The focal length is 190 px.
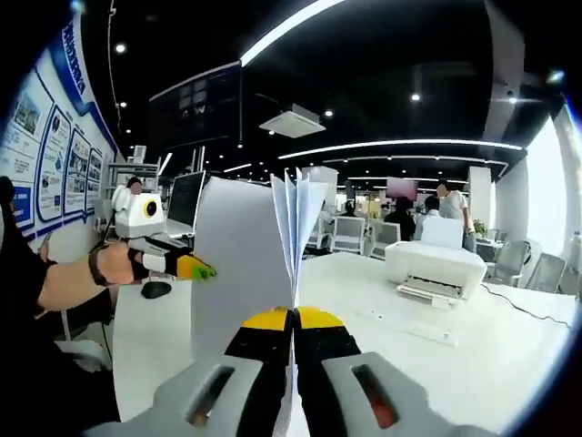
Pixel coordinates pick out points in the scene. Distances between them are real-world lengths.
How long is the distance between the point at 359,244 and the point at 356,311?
2404 millimetres

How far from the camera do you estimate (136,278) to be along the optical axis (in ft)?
0.74

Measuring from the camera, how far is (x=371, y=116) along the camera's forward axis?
3.05 meters

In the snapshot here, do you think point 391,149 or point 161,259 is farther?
point 391,149

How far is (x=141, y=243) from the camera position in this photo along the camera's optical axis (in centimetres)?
20.1

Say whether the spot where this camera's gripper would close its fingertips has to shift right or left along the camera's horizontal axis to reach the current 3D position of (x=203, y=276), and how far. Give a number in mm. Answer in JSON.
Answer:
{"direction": "left", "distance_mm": 120}

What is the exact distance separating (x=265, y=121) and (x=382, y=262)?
3352mm

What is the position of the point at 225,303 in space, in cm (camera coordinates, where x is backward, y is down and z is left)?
(-21.3, 10.2, 8.1)

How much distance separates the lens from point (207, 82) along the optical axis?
0.59 m

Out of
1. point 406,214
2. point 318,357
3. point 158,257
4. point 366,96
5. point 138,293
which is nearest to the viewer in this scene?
point 318,357

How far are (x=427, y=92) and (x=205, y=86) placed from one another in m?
3.06

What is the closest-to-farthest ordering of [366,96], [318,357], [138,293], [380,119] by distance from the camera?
[318,357] < [138,293] < [366,96] < [380,119]

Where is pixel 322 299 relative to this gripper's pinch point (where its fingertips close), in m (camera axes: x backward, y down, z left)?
(-0.416, 0.181, -0.082)

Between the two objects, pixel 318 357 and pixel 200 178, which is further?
pixel 200 178

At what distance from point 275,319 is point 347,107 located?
368.0 cm

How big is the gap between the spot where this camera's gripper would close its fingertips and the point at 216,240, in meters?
0.14

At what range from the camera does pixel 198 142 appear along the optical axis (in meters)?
0.69

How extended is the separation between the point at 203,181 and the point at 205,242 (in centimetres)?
53.6

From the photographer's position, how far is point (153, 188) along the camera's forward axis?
3.68 m

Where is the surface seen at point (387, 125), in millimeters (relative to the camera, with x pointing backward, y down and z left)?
(-3249, -1991, -1993)

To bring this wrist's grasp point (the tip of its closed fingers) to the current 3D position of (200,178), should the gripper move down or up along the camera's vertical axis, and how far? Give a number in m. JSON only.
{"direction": "up", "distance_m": 0.222}

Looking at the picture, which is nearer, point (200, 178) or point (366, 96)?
point (200, 178)

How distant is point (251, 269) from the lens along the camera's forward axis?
0.21m

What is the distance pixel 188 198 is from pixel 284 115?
8.868ft

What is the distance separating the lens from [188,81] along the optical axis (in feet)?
1.96

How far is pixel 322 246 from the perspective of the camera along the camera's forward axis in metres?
3.09

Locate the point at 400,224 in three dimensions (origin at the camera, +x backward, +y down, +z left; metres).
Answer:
(-2.203, 0.041, -1.413)
